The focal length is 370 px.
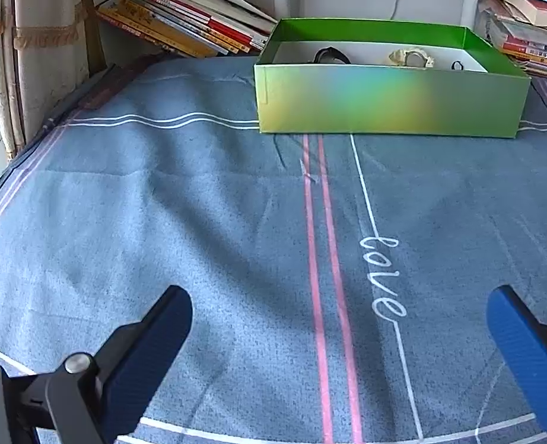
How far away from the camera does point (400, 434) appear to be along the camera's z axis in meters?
0.152

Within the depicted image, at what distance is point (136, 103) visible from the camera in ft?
1.465

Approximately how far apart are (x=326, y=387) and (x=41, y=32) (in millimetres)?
487

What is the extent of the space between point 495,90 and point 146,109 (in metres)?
0.404

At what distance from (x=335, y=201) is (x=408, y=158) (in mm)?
90

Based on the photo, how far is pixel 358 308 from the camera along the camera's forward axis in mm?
210

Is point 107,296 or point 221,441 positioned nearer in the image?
point 221,441

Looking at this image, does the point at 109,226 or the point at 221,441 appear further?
the point at 109,226

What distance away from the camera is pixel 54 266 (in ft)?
0.830

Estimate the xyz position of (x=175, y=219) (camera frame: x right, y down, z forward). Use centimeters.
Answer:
(-7.6, -0.1, 27.8)

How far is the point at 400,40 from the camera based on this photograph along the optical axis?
45.2cm

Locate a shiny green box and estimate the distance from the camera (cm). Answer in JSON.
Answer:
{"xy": [387, 101], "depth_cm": 31.7}

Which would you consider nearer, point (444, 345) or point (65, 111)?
point (444, 345)

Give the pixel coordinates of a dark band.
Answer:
(330, 54)

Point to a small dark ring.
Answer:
(457,66)

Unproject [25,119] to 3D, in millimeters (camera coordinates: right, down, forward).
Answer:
(-330, -118, 381)

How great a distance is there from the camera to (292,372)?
0.606ft

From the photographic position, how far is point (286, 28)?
1.507 ft

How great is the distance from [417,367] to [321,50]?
1.372 ft

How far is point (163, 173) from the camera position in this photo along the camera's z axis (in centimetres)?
32.5
